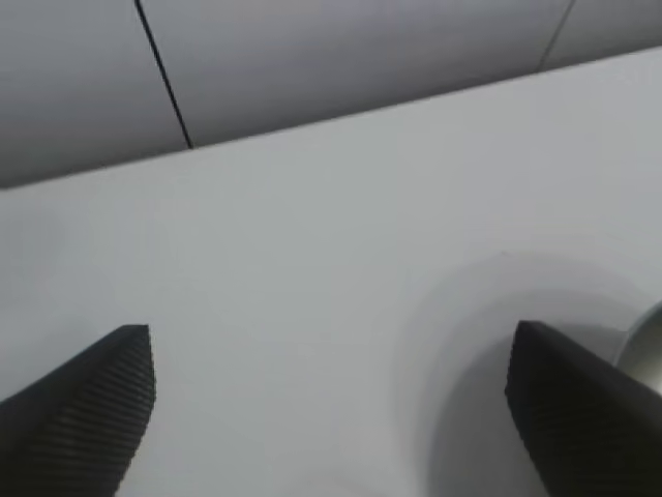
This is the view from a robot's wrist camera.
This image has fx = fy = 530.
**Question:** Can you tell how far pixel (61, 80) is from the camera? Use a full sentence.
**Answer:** Looking through the camera, pixel (61, 80) is about 45.4 centimetres away.

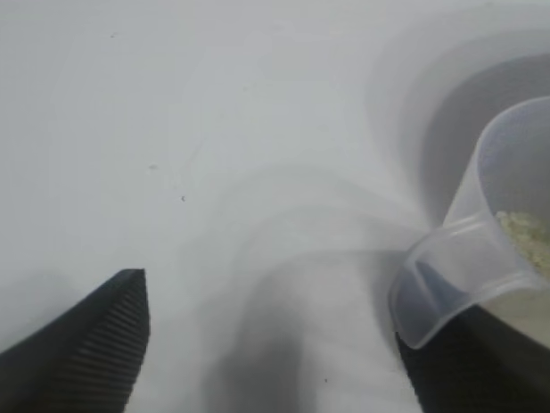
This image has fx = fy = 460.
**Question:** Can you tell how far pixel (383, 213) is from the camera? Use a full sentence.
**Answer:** Looking through the camera, pixel (383, 213) is about 20.2 centimetres away.

